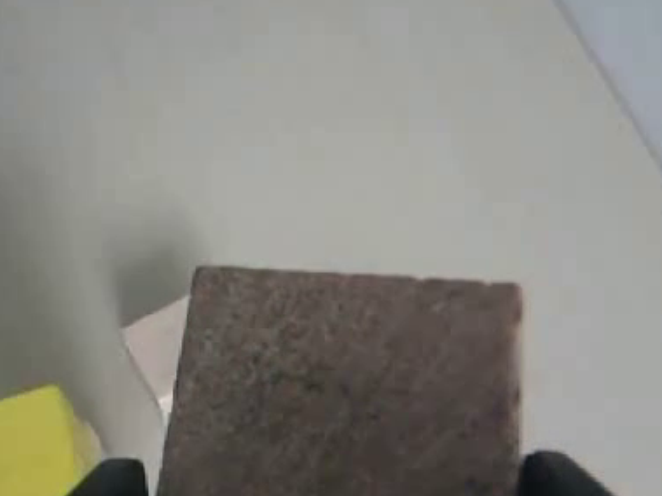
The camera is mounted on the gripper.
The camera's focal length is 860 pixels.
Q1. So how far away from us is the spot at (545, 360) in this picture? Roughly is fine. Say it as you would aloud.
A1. forty-five centimetres

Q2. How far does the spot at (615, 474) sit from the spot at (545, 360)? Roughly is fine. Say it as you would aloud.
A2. seven centimetres

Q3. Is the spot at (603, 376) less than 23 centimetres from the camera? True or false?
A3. false

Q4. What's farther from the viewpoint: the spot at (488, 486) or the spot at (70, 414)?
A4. the spot at (70, 414)

